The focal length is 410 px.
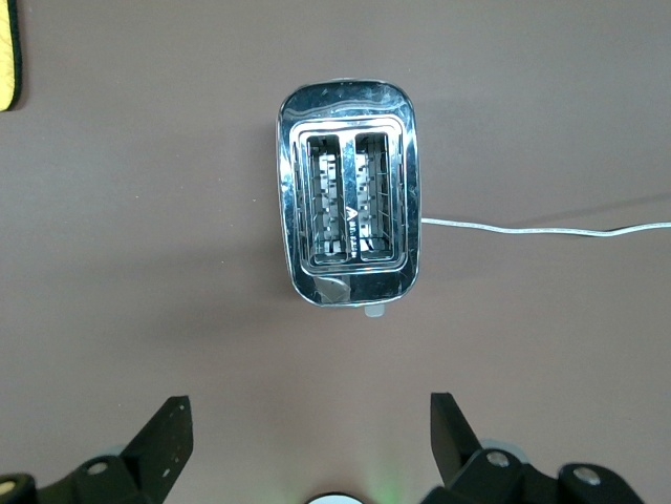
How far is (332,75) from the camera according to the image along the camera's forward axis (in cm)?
59.3

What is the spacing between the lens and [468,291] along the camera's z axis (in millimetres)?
656

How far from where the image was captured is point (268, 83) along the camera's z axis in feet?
1.946

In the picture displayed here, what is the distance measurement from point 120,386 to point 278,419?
0.886ft

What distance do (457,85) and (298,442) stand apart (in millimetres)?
634

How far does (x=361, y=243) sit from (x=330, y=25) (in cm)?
34.0

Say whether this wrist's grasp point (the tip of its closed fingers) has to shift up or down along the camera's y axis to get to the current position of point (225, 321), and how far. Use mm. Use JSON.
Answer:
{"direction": "down", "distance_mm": 51}

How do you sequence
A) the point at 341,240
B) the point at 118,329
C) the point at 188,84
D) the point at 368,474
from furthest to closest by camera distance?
the point at 368,474, the point at 118,329, the point at 188,84, the point at 341,240

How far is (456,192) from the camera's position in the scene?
24.71 inches

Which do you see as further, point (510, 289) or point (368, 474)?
point (368, 474)

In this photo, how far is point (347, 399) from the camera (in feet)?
2.251

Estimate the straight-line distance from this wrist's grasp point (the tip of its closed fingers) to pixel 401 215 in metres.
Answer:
0.316

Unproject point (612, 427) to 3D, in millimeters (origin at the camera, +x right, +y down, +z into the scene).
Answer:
(483, 306, 706)

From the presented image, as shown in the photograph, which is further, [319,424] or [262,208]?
[319,424]

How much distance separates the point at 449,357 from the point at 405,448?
18.3 cm

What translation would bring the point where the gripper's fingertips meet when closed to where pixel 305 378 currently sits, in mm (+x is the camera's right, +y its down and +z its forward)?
(-43, 149, 514)

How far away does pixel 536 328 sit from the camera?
0.670 m

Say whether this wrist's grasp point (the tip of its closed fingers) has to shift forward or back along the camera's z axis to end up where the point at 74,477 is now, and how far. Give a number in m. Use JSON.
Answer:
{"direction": "back", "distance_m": 0.063}

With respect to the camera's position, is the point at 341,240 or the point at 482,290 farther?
the point at 482,290

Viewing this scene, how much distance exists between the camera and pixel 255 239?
0.633 m

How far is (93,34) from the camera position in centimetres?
57.7

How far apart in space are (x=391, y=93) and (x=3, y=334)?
70.4cm

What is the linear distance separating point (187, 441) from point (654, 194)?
757mm

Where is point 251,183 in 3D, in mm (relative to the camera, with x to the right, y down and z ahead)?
(-132, -107, 618)

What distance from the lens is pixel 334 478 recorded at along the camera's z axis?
713 millimetres

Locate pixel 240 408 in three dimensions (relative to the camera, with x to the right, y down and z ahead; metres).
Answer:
(-0.165, 0.263, 0.686)

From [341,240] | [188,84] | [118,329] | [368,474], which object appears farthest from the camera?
[368,474]
